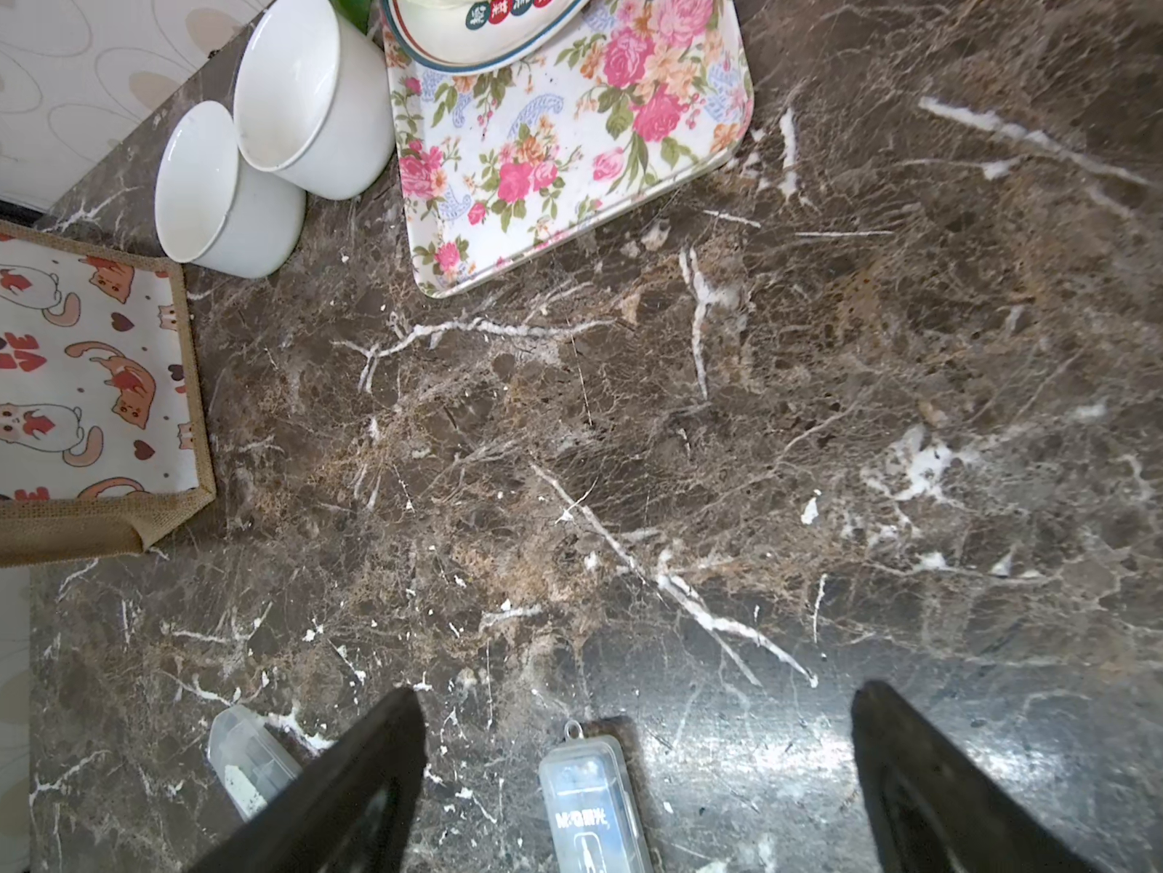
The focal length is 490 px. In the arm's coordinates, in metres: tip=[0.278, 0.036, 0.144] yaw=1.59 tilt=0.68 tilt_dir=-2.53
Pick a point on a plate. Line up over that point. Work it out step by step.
Plate: at (536, 147)
Going straight down, the gripper lands at: (767, 582)
Error right in the picture: about -0.124 m
Error up in the picture: about 0.219 m
Picture right, in the arm's axes = (cos(yaw), sin(yaw)) = (cos(1.59), sin(1.59)) = (-0.019, 1.000)
Picture up, in the arm's axes = (-sin(yaw), cos(yaw)) = (-1.000, -0.019)
Move = error right * picture right + error up * picture up = -0.124 * (-0.019, 1.000) + 0.219 * (-1.000, -0.019) = (-0.217, -0.128) m
Goal = tip + move = (0.278, 0.036) + (-0.217, -0.128) = (0.061, -0.092) m
Distance to move = sqrt((-0.217)^2 + (-0.128)^2) = 0.252 m
Lined up already (within 0.02 m)? 0.252 >= 0.02, so no
